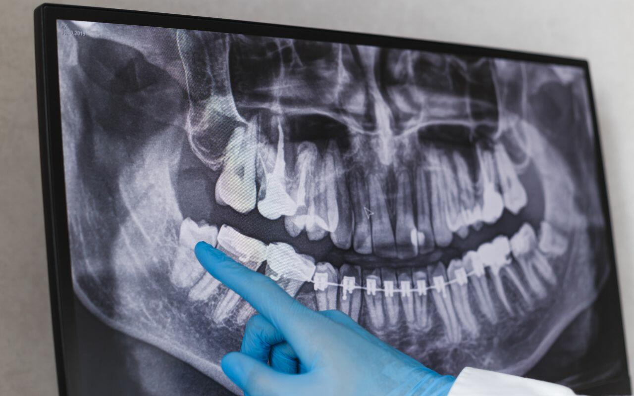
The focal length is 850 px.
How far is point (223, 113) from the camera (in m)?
0.705
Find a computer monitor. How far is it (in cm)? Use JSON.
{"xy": [319, 196], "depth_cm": 73.3}
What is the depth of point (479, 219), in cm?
81.0
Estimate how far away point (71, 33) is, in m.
0.656
